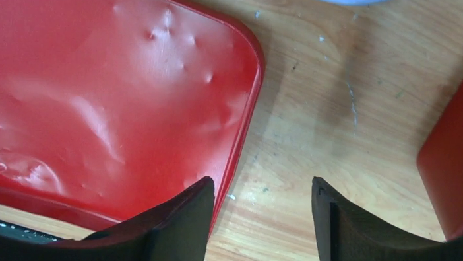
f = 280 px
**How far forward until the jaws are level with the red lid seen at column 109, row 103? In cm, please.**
3.7 centimeters

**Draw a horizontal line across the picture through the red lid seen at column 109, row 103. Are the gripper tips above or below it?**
Below

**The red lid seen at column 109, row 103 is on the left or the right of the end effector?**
Left

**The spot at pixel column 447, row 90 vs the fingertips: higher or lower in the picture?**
Higher

